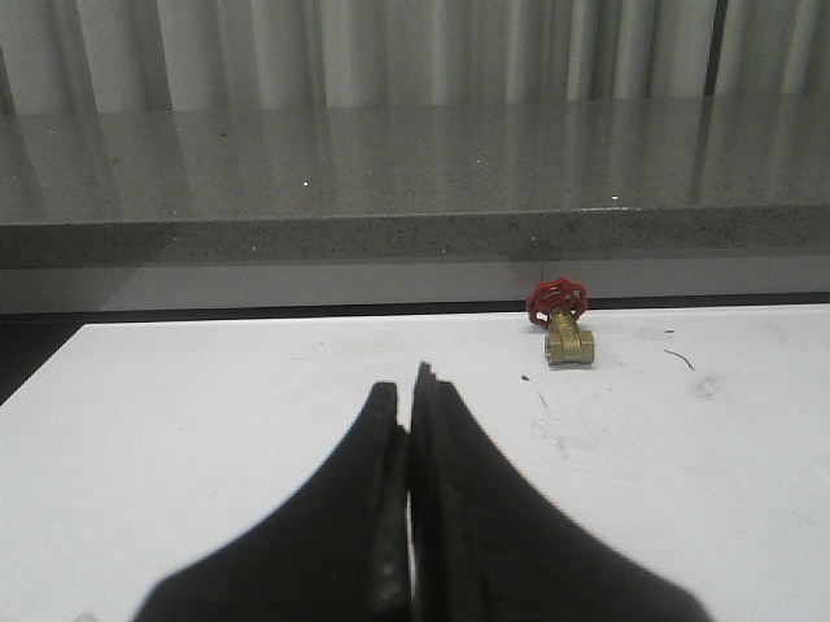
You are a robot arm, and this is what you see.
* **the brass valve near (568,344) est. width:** 0.032m
